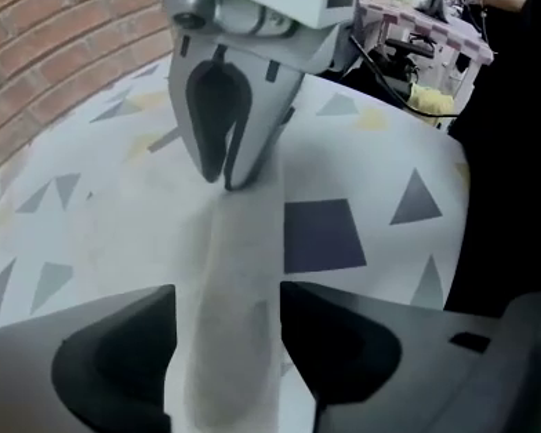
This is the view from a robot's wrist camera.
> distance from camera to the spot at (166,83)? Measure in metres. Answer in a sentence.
The camera sees the spot at (166,83) at a depth of 0.293 metres.
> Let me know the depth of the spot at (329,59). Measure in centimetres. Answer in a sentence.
The spot at (329,59) is at a depth of 8.3 centimetres.
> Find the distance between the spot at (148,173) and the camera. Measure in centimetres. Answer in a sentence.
The z-distance from the camera to the spot at (148,173) is 19.5 centimetres.
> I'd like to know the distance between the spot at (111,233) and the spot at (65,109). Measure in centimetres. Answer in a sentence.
In the real scene, the spot at (111,233) and the spot at (65,109) are separated by 35.3 centimetres, point to point.
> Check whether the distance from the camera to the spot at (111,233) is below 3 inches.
no
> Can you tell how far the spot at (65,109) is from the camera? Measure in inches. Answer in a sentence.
The spot at (65,109) has a depth from the camera of 10.0 inches.
